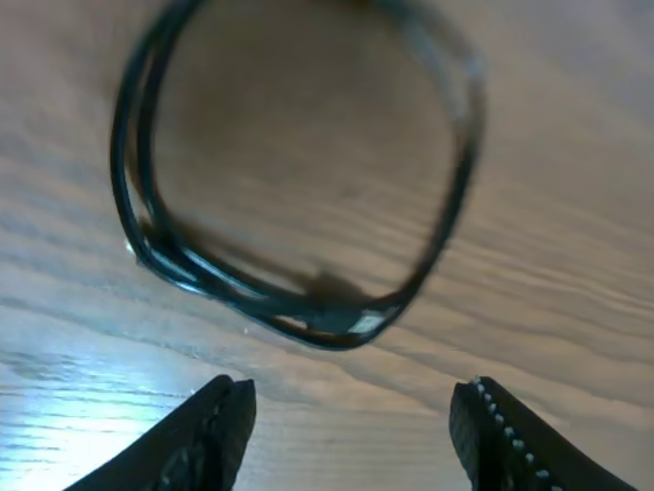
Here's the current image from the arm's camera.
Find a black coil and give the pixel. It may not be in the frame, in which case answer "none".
(309, 311)
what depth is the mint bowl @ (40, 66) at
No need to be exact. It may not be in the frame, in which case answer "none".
none
